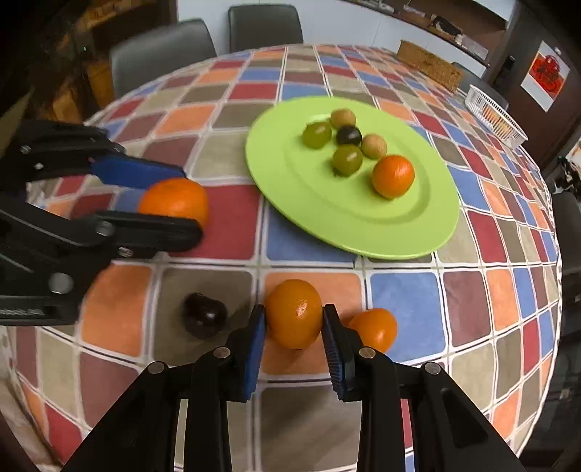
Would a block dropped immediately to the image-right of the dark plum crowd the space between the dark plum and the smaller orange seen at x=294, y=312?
yes
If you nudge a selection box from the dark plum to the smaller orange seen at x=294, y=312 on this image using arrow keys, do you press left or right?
right
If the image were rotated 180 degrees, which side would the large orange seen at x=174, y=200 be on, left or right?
right
